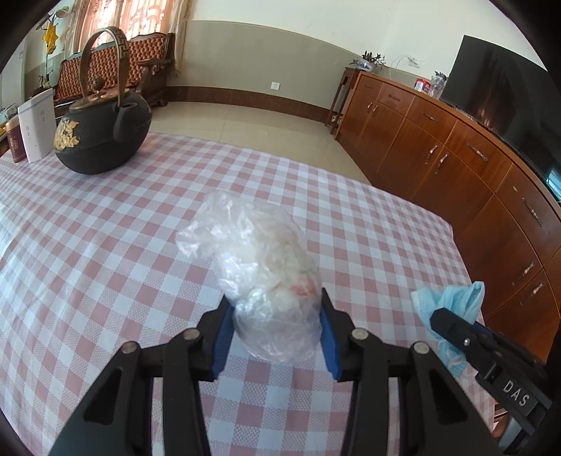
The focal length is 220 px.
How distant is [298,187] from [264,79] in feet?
7.344

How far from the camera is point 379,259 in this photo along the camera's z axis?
0.204 metres

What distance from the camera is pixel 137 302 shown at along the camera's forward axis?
123mm

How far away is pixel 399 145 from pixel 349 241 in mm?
1254

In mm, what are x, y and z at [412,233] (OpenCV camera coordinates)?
(194, -9, 254)

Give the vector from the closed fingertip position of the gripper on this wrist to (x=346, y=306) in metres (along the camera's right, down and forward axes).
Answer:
(0.059, 0.019, 0.028)

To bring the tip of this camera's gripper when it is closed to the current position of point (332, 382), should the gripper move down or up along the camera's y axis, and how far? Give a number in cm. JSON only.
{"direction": "down", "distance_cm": 6.0}

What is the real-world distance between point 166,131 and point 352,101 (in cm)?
157.7

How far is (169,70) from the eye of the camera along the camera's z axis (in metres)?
1.499

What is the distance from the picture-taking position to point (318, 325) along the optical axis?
95mm

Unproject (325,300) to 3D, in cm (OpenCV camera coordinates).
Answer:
(2.5, 3.0, 10.0)

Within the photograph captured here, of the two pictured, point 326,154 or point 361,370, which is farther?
point 326,154

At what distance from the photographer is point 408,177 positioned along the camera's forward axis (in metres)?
1.019

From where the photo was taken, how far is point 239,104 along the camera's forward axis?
198.4 cm

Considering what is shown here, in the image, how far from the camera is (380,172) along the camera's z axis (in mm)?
1261

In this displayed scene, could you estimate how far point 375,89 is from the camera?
121.3cm

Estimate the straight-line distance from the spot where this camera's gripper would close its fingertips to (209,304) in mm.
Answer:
45

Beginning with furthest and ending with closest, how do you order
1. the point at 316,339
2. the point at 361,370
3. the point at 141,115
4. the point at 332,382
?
the point at 141,115 > the point at 332,382 > the point at 316,339 > the point at 361,370

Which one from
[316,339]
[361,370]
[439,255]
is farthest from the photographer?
[439,255]

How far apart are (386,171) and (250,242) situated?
4.632ft

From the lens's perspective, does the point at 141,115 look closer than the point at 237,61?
Yes

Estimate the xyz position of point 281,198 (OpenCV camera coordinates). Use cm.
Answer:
(0.8, -4.6, 23.4)

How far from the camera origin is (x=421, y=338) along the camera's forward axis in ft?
0.483

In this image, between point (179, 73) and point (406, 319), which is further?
point (179, 73)

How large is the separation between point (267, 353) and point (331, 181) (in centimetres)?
25.5

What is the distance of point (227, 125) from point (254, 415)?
71.27 inches

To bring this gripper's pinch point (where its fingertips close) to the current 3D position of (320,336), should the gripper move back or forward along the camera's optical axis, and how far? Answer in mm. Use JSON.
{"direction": "back", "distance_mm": 35}
